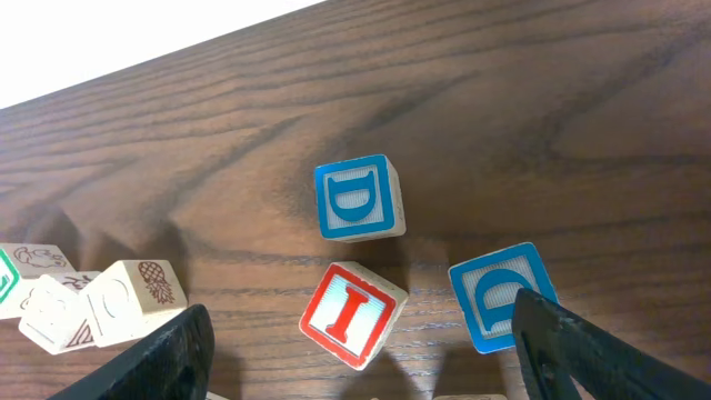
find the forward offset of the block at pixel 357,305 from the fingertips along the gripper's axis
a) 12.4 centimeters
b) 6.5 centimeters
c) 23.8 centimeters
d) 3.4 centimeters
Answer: d
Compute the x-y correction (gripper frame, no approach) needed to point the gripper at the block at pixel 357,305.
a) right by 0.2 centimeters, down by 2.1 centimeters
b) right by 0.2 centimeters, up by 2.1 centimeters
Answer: a
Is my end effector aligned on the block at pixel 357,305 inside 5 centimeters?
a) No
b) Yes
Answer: b
